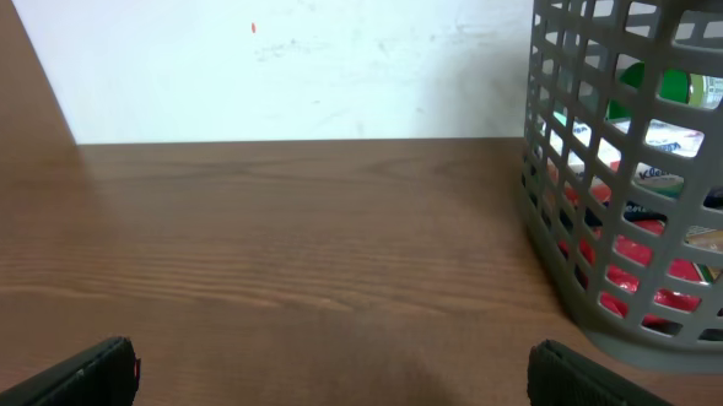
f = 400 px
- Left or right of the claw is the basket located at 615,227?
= right
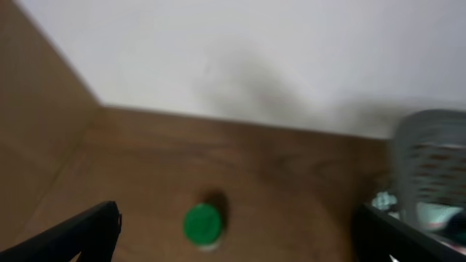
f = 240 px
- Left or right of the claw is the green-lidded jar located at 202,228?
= left
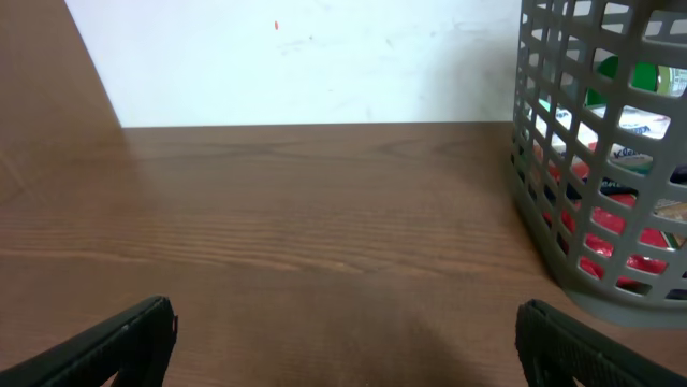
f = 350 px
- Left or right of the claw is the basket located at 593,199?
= right
